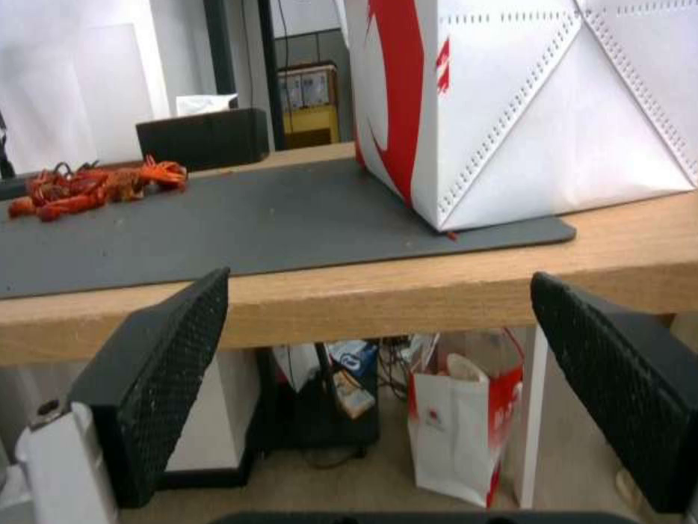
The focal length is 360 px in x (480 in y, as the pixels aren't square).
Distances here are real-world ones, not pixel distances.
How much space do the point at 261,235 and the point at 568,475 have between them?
110.5 centimetres

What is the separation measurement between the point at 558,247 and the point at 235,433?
1.084m

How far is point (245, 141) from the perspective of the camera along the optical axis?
27.38 inches

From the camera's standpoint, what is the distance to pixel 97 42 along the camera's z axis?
77.7 cm

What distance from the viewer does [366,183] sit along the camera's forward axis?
0.409 metres

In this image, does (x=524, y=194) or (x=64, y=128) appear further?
(x=64, y=128)

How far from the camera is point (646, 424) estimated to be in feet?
0.248

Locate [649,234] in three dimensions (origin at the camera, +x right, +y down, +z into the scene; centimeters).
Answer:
(17.2, -1.2, 20.7)

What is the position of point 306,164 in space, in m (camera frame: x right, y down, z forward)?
(-0.071, -0.122, 0.604)

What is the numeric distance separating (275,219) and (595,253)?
24.1 cm

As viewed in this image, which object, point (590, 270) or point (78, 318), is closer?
point (590, 270)

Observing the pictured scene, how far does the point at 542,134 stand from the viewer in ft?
0.769

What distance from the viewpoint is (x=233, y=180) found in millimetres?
543

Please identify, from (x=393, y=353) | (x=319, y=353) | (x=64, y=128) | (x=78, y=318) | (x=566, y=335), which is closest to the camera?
(x=566, y=335)

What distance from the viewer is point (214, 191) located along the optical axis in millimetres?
487

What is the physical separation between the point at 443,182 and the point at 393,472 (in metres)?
1.014

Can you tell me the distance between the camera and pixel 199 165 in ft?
2.307

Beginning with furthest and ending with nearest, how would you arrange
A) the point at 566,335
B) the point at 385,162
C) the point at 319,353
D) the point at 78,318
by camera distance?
the point at 319,353 > the point at 385,162 > the point at 78,318 > the point at 566,335

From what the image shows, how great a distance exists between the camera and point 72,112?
33.39 inches

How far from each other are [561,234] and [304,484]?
1056mm

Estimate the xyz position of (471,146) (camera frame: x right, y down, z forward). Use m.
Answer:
(0.077, -0.054, 0.228)

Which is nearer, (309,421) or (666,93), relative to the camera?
(666,93)

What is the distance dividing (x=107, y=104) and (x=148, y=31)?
0.155 metres
